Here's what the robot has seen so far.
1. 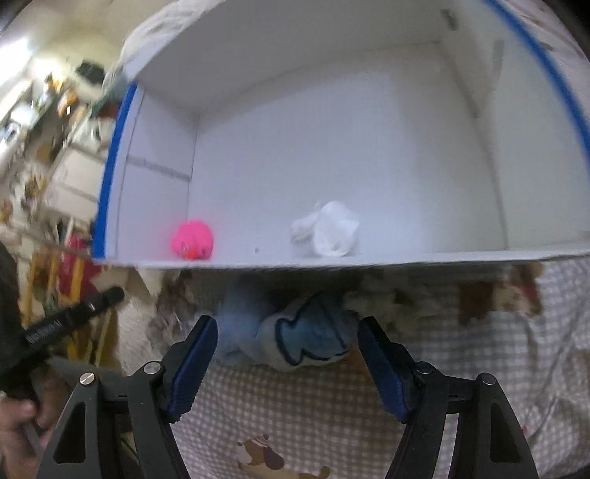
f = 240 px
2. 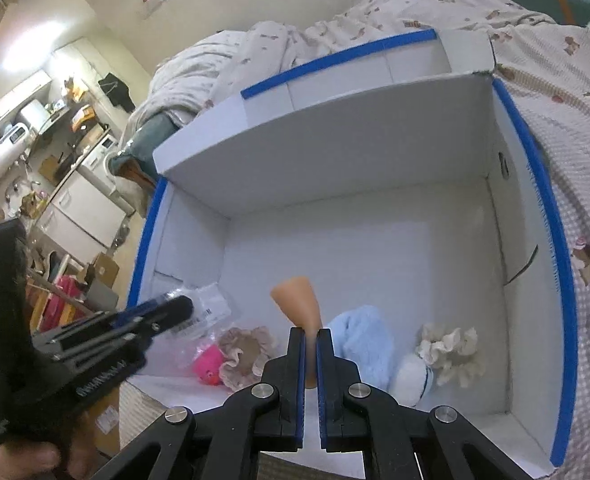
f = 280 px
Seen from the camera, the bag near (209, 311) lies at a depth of twenty-one centimetres.
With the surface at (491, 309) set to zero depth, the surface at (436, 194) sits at six centimetres.
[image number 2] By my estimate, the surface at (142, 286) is twenty-five centimetres from the camera.
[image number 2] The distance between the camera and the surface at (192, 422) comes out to six centimetres.
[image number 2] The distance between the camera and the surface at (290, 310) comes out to twelve centimetres.
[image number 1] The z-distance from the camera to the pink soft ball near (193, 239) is twenty-three centimetres.
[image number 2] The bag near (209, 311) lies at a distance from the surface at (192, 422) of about fifteen centimetres.
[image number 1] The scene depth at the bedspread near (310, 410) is thirteen centimetres.
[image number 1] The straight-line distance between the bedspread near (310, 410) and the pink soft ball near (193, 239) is nineteen centimetres.
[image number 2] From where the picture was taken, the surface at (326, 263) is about twenty-eight centimetres away.
